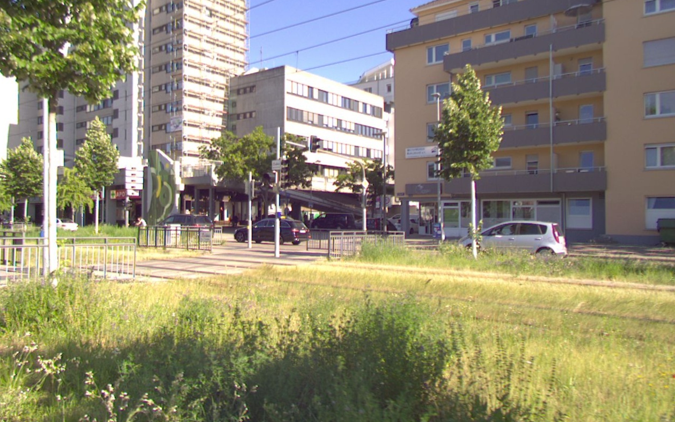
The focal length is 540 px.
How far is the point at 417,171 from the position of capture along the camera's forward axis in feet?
133

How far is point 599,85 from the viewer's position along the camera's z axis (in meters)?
32.7

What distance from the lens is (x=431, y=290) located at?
34.9 feet

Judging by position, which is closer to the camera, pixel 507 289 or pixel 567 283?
pixel 507 289

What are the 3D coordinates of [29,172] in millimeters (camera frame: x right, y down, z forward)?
(-20236, -2418, 32886)

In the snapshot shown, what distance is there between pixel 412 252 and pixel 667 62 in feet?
71.2

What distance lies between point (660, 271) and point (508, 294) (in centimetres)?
606

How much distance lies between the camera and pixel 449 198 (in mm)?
39388

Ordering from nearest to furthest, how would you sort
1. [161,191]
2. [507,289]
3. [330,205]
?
[507,289] → [161,191] → [330,205]

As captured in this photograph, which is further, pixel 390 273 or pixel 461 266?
pixel 461 266

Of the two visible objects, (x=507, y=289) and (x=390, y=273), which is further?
(x=390, y=273)

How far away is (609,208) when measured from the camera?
32518mm

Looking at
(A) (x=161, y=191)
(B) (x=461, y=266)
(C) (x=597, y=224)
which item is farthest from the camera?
(A) (x=161, y=191)

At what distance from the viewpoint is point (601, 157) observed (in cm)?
3409

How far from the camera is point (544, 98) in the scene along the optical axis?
3491cm

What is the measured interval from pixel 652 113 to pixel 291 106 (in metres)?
47.2

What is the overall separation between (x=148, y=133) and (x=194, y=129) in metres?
8.54

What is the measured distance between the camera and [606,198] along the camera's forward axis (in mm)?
33901

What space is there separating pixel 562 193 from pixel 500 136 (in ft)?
60.2

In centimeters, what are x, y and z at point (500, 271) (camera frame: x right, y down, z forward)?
(408, 149, 1435)

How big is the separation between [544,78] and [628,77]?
192 inches

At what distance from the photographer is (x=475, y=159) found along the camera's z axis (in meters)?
18.2

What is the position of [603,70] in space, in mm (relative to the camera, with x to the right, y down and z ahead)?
(14959, -7829, 32528)
